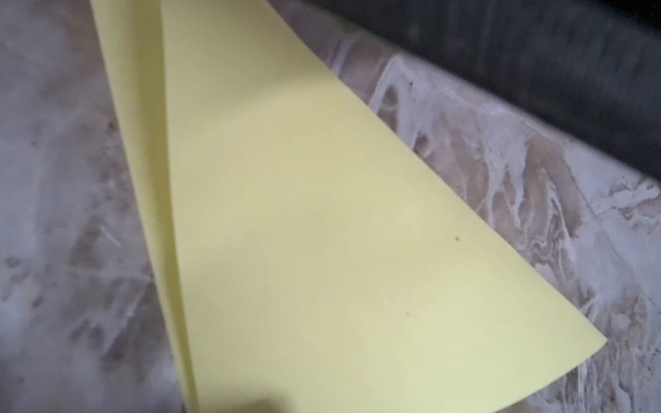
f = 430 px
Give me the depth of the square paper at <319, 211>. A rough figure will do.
The square paper at <319, 211> is at a depth of 10 centimeters.

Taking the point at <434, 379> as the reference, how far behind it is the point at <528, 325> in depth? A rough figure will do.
The point at <528, 325> is more remote from the camera than the point at <434, 379> by 3 centimeters.

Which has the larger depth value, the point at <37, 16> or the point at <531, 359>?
When the point at <37, 16> and the point at <531, 359> are compared by camera distance, the farther is the point at <531, 359>.

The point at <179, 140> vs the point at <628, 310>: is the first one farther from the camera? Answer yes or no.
no

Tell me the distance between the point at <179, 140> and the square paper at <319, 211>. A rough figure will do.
A string stretched from the point at <179, 140> to the square paper at <319, 211> would measure 4 centimeters.

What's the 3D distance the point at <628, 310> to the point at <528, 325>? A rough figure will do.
The point at <628, 310> and the point at <528, 325> sit about 8 centimeters from each other.

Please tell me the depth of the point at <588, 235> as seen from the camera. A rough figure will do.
In camera coordinates, the point at <588, 235> has a depth of 18 centimeters.

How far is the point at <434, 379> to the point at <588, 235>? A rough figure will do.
Measured in 3D, the distance from the point at <434, 379> to the point at <588, 235> is 10 centimeters.

